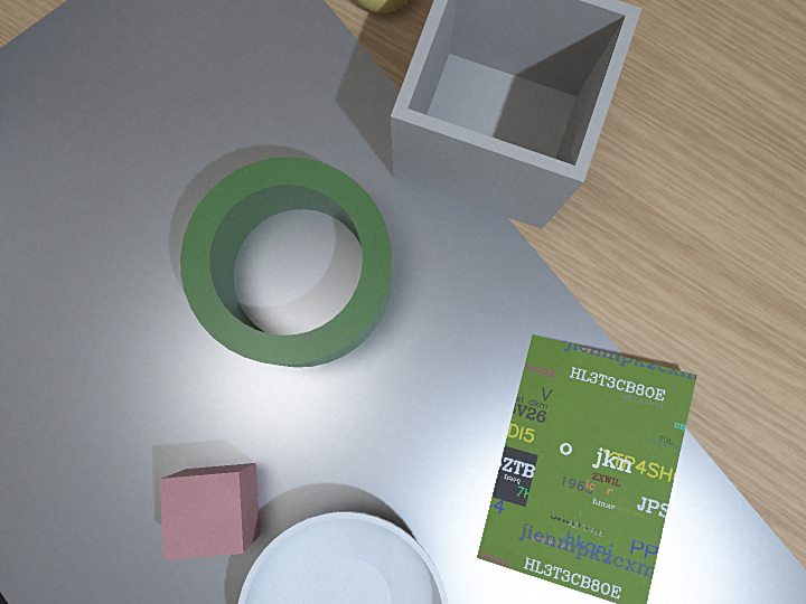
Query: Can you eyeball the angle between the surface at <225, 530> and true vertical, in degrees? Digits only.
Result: 90
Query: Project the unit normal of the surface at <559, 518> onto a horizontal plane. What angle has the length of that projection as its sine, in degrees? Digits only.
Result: 11
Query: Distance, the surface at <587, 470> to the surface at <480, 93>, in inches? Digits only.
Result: 9
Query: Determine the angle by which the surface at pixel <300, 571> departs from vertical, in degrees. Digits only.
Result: 61
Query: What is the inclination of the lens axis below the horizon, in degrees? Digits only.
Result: 83
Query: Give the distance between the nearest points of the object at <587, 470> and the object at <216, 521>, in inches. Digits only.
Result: 5
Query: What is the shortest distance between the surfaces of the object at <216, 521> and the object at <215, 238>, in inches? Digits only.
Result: 2
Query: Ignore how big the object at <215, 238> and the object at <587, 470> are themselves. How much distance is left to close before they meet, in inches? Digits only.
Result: 3
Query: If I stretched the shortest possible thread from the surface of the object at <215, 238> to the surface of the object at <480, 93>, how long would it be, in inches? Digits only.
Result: 1
